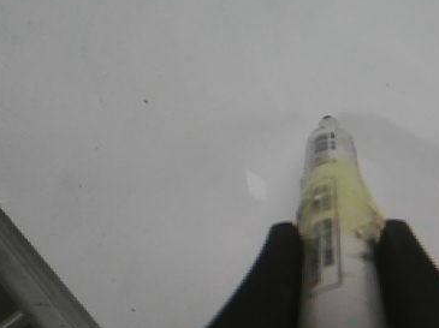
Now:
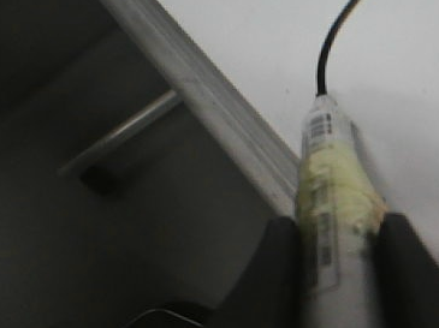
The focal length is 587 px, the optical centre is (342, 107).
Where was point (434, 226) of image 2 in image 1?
out of view
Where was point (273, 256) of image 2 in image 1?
on the gripper
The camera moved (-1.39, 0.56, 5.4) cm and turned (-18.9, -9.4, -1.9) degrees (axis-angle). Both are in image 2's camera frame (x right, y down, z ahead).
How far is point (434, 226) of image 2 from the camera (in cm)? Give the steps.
Same point in image 1: out of view, so can't triangulate
Depth: about 17.0 cm
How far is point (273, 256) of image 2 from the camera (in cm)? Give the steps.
Same point in image 1: it moves with the camera, so can't triangulate
Depth: about 9.8 cm
